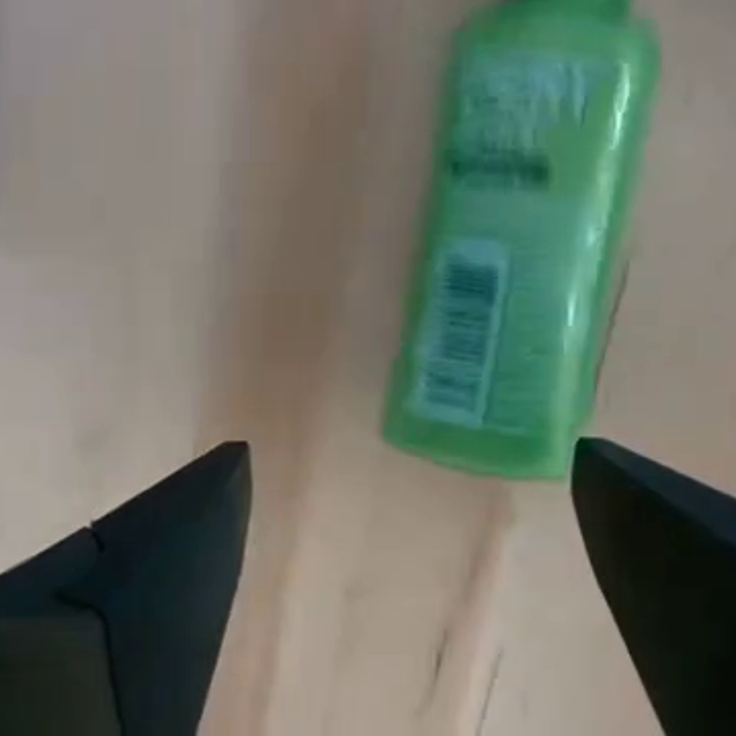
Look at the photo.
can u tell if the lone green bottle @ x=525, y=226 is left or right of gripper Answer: Right
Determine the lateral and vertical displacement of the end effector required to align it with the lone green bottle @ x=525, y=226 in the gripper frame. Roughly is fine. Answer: Right by 2 centimeters, then up by 4 centimeters
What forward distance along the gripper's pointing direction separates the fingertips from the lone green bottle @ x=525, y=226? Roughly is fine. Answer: 2 centimeters
